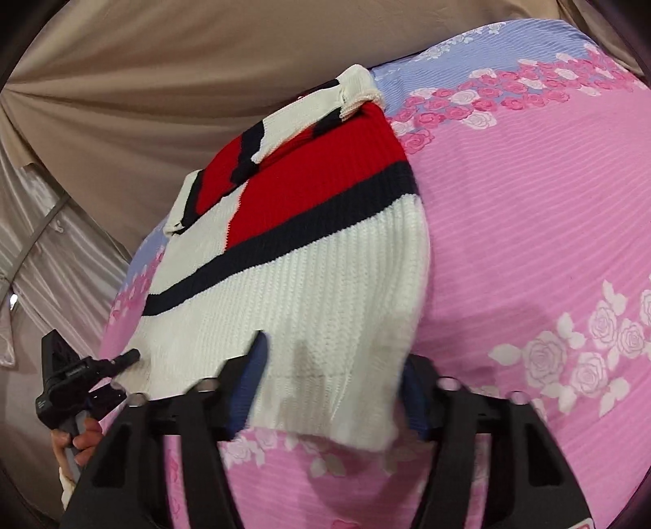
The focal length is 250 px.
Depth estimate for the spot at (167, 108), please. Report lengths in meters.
About 0.412 m
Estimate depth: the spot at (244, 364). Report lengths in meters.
About 0.090 m
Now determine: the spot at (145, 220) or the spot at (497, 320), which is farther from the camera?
The spot at (145, 220)
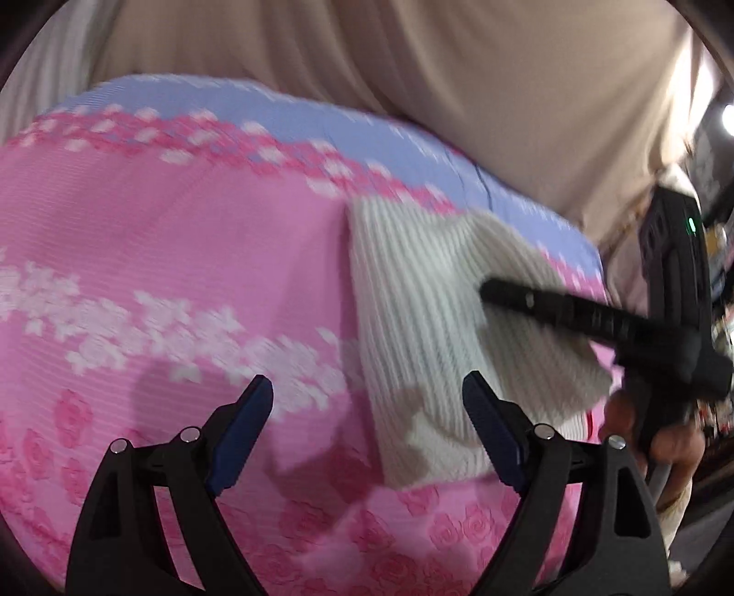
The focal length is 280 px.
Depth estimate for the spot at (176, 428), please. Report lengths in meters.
About 0.133 m
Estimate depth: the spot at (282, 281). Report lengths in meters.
About 0.225 m
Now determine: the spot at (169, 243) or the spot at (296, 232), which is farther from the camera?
The spot at (296, 232)
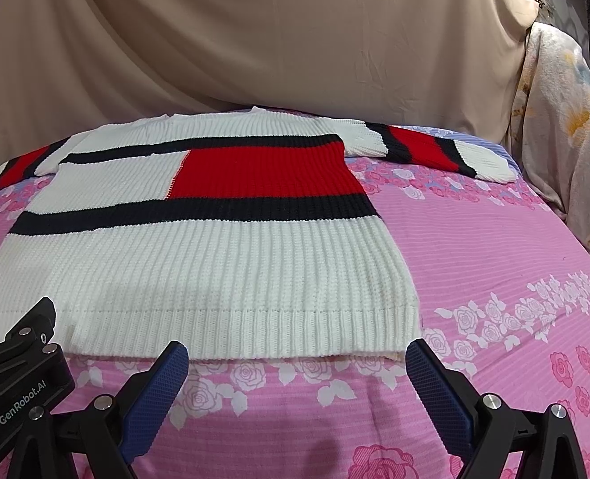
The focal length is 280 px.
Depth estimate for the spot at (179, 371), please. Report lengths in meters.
About 0.096 m
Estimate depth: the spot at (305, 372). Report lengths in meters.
About 0.165 m
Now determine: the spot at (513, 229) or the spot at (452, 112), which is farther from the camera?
The spot at (452, 112)
